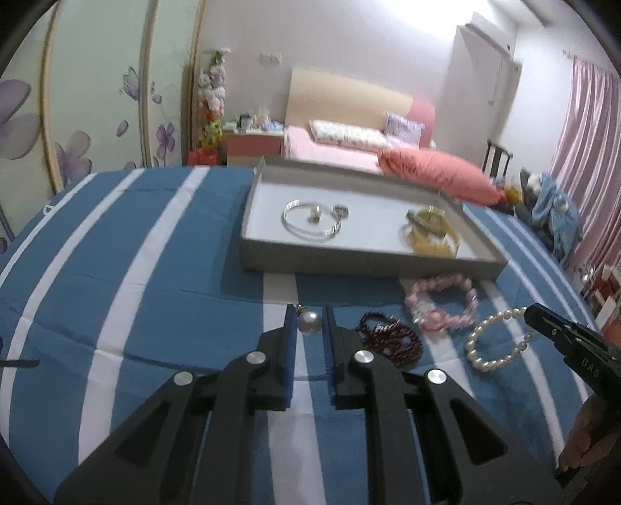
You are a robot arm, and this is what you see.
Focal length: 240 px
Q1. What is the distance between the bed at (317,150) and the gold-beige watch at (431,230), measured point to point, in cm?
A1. distance from the bed at (317,150) to the gold-beige watch at (431,230) is roughly 144.1 centimetres

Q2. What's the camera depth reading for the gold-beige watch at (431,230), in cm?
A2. The distance between the camera and the gold-beige watch at (431,230) comes out to 26.6 centimetres.

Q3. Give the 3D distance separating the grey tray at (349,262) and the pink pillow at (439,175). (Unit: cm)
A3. The distance from the grey tray at (349,262) to the pink pillow at (439,175) is 119.2 centimetres.

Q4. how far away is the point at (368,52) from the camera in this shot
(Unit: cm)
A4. The range from the camera to the point at (368,52) is 156.5 centimetres.

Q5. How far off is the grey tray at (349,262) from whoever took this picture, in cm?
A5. The distance from the camera to the grey tray at (349,262) is 20.6 centimetres.

